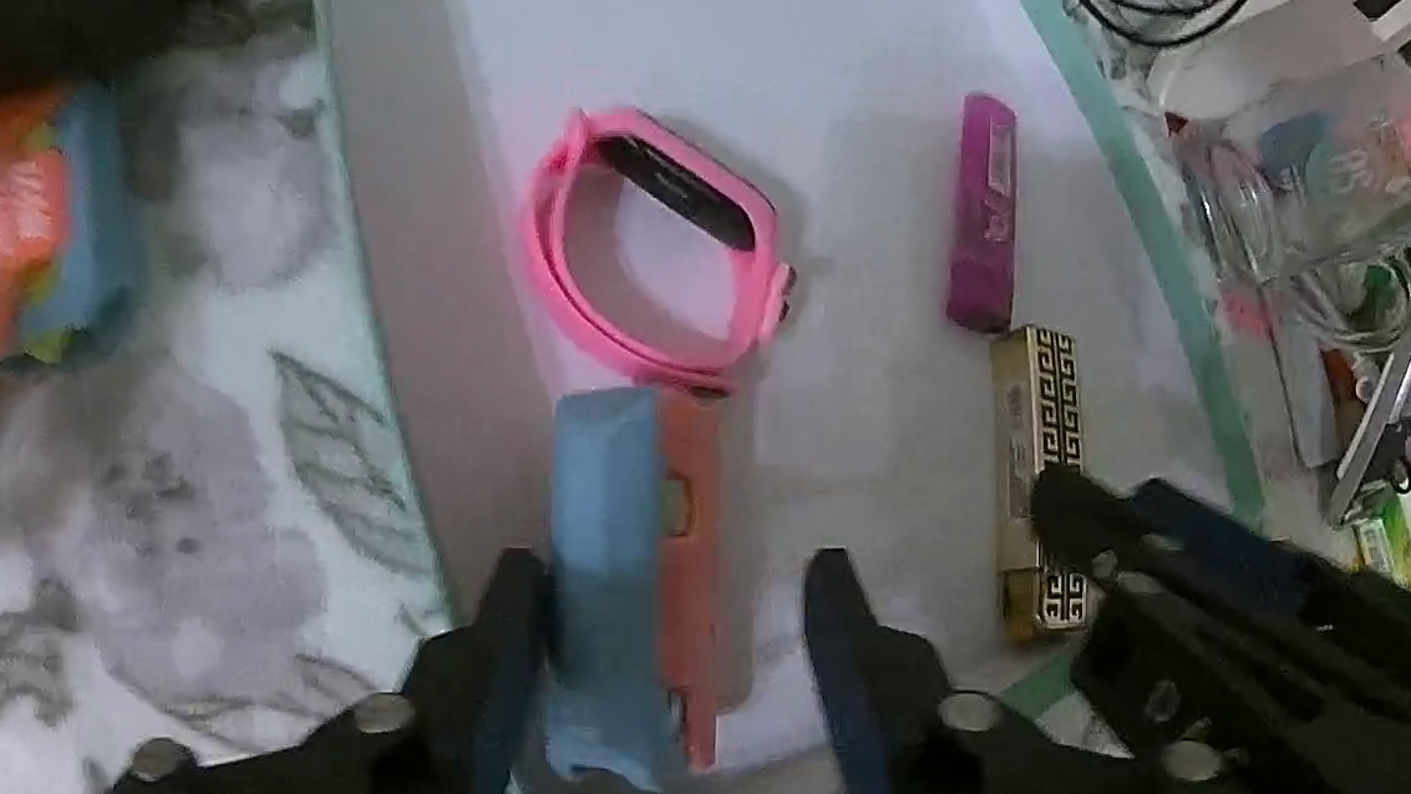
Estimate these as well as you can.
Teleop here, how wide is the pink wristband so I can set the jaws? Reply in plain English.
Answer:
I'd say 5.9 cm.
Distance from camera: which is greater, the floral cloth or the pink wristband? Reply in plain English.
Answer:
That would be the pink wristband.
